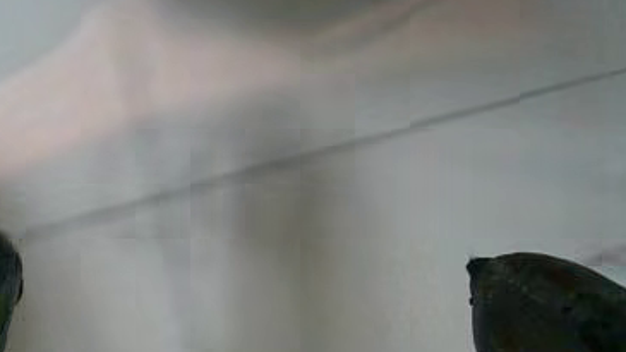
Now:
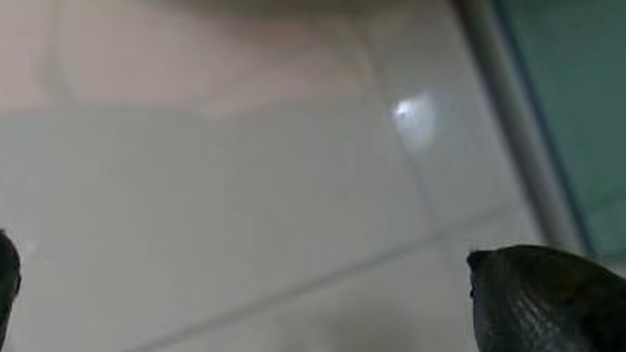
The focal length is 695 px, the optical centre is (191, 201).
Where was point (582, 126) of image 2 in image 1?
out of view
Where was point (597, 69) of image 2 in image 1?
out of view
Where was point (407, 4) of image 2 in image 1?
out of view
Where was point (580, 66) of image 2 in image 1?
out of view
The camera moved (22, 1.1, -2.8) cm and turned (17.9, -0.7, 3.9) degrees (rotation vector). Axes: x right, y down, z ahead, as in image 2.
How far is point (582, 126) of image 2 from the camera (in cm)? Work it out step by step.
Match in image 1: out of view, so can't triangulate
Estimated depth ~ 91.1 cm
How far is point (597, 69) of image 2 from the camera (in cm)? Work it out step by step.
Match in image 1: out of view, so can't triangulate
Estimated depth ~ 87.6 cm
